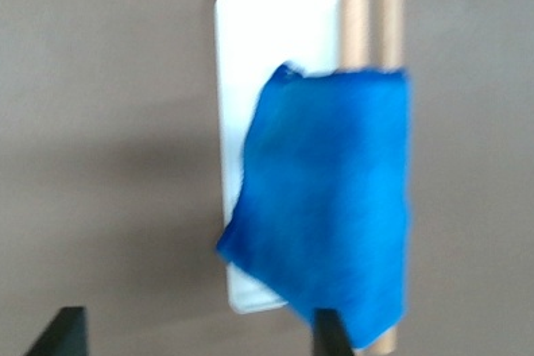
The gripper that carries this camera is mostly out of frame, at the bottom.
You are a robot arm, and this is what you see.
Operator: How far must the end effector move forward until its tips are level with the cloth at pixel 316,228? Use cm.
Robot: Close to 13.4 centimetres.
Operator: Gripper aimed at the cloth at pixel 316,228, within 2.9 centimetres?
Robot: no
